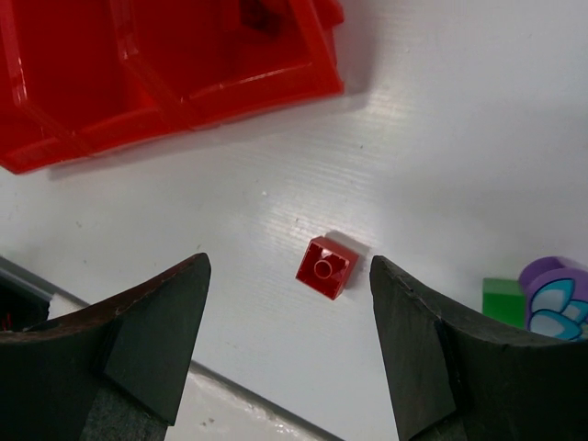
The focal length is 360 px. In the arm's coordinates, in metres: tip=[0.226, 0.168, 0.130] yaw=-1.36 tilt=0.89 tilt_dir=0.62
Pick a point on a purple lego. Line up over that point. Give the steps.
Purple lego: at (553, 294)
Where the gripper would land: (368, 233)
Error right in the picture ≈ 0.105 m
Error up in the picture ≈ -0.025 m
Picture right, in the arm's axes = (cos(yaw), sin(yaw)) = (cos(-1.36), sin(-1.36)) = (0.209, -0.978)
Picture up, in the arm's axes = (-sin(yaw), cos(yaw)) = (0.978, 0.209)
Move = error right × picture right + error up × picture up = 0.105 × (0.209, -0.978) + (-0.025) × (0.978, 0.209) = (-0.003, -0.108) m
New position = tip + move = (0.226, 0.168) + (-0.003, -0.108) = (0.223, 0.060) m
Length of the move = √((-0.003)² + (-0.108)²) = 0.108 m
Lined up before moving (within 0.02 m)? 0.108 ≥ 0.02, so no
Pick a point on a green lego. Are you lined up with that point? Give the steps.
Green lego: at (502, 298)
Where the gripper would land: (368, 233)
Error right in the picture ≈ 0.083 m
Error up in the picture ≈ -0.033 m
Picture right, in the arm's axes = (cos(yaw), sin(yaw)) = (cos(-1.36), sin(-1.36)) = (0.209, -0.978)
Picture up, in the arm's axes = (-sin(yaw), cos(yaw)) = (0.978, 0.209)
Move = error right × picture right + error up × picture up = 0.083 × (0.209, -0.978) + (-0.033) × (0.978, 0.209) = (-0.015, -0.088) m
New position = tip + move = (0.226, 0.168) + (-0.015, -0.088) = (0.211, 0.080) m
Length of the move = √((-0.015)² + (-0.088)²) = 0.089 m
Lined up (within 0.02 m)? 0.089 ≥ 0.02, so no
